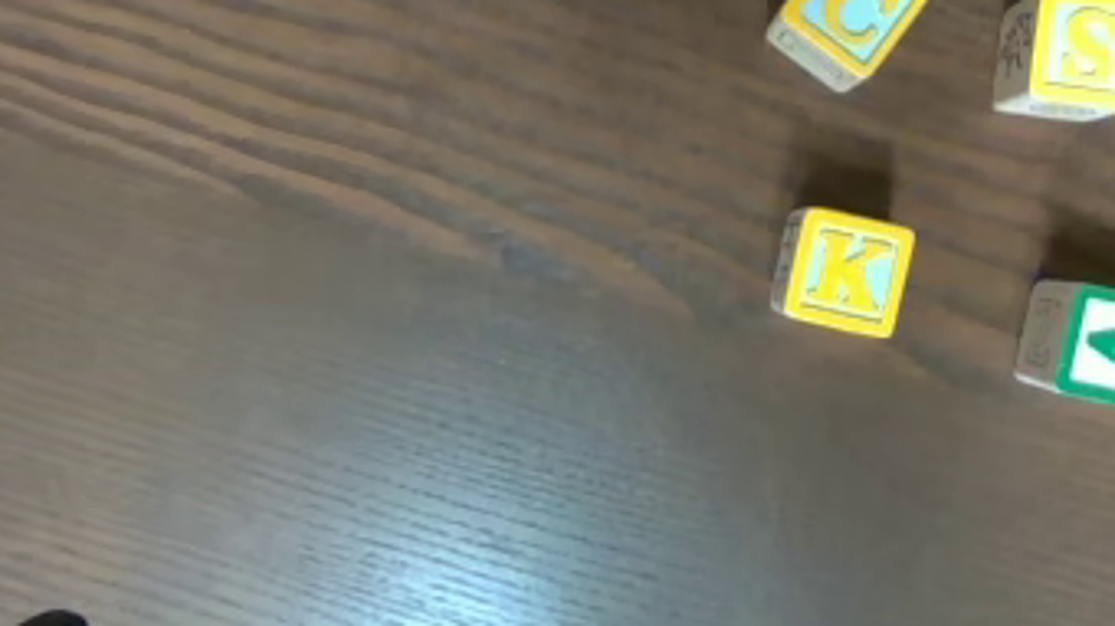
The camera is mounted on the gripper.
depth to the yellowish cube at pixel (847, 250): 28.5 centimeters
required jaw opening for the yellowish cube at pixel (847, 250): 3.3 centimeters
